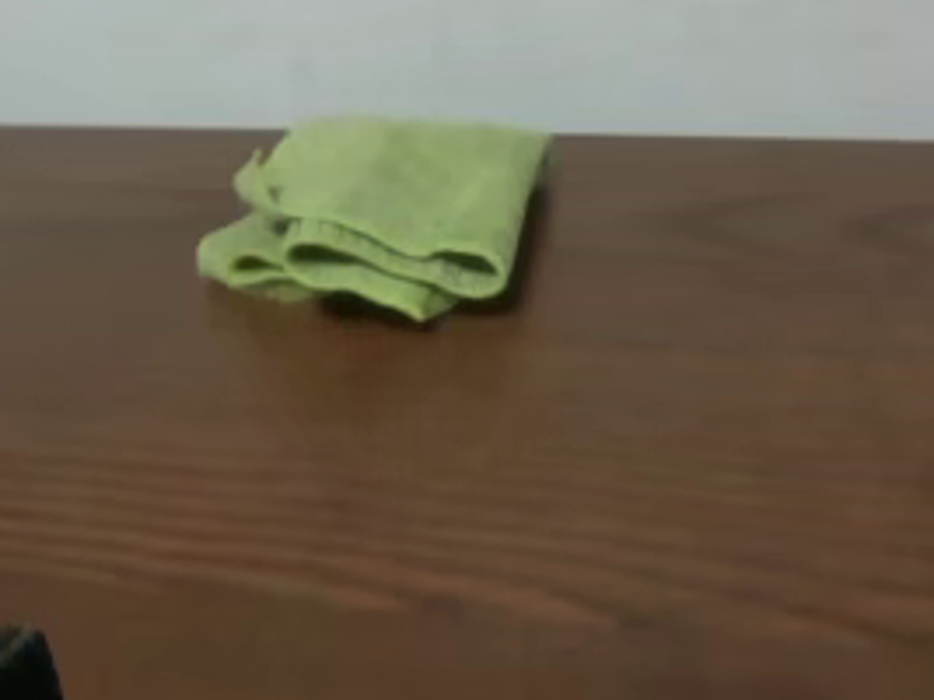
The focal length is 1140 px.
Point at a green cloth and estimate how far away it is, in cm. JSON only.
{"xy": [390, 201], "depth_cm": 48.1}
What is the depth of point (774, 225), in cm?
53.1
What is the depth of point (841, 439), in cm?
39.4
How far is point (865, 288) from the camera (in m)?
0.480
